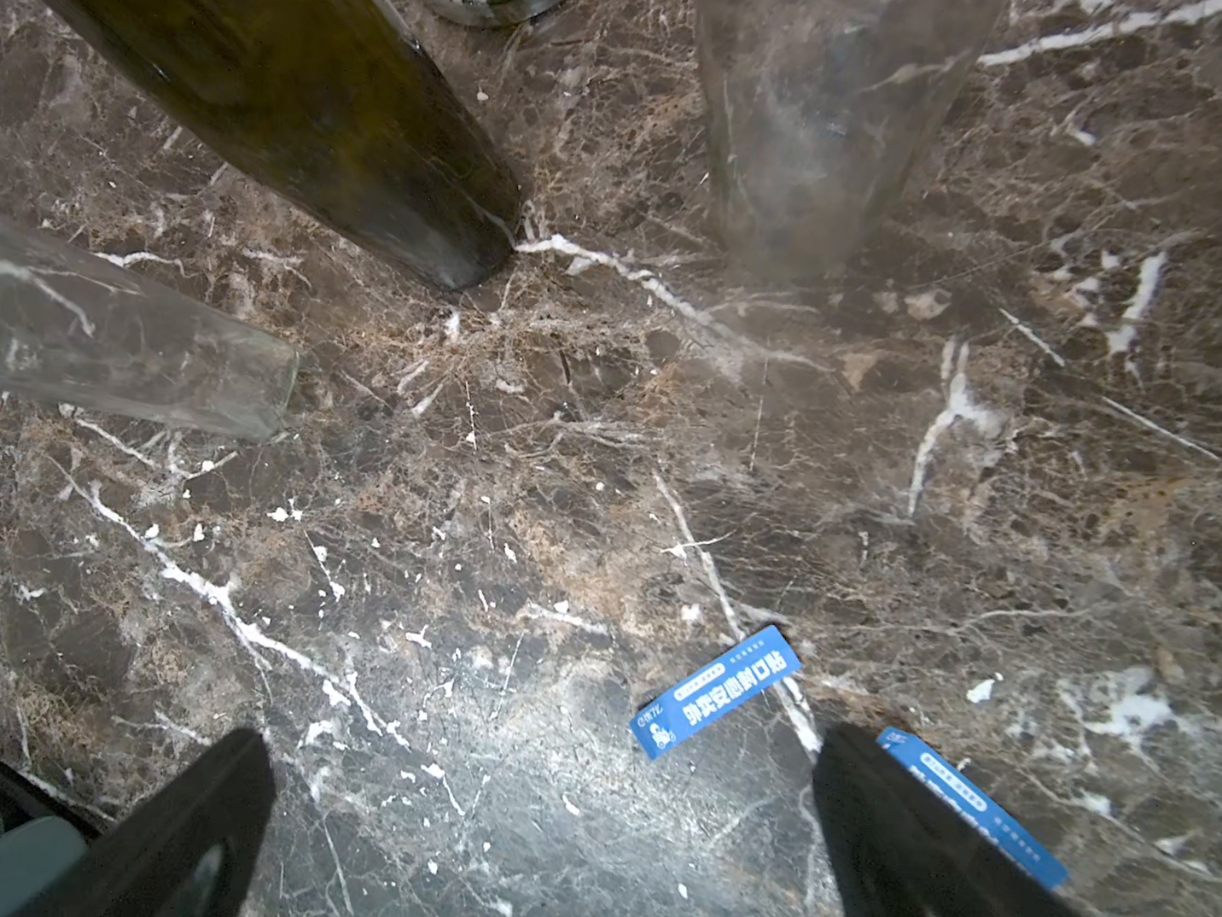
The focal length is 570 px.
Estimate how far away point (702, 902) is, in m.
0.251
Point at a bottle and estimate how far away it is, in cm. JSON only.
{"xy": [235, 15], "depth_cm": 14.7}
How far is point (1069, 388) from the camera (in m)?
0.225
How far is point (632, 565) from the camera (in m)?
0.272
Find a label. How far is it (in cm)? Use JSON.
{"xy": [759, 662], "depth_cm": 25.1}
